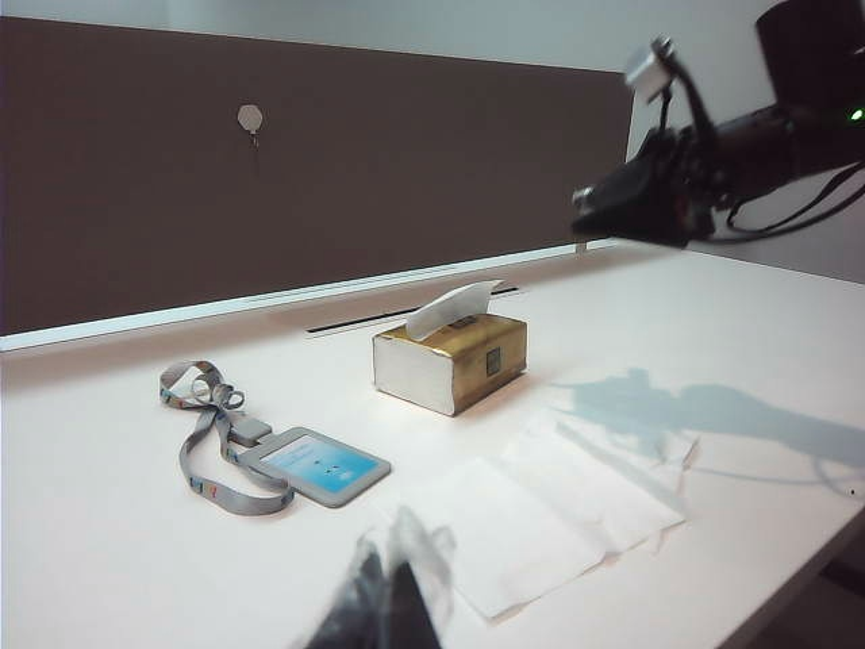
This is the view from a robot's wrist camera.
A grasp on the tissue box located at (442,372) requires a jaw opening of about 0.086 m.
Judging from the image, the tissue box located at (442,372) is about 0.161 m long.
The camera depth at the tissue box located at (442,372) is 0.553 m.
